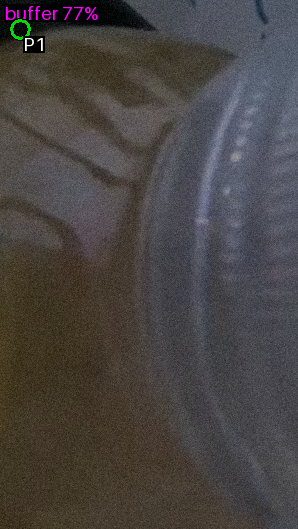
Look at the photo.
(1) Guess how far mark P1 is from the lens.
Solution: 3 in
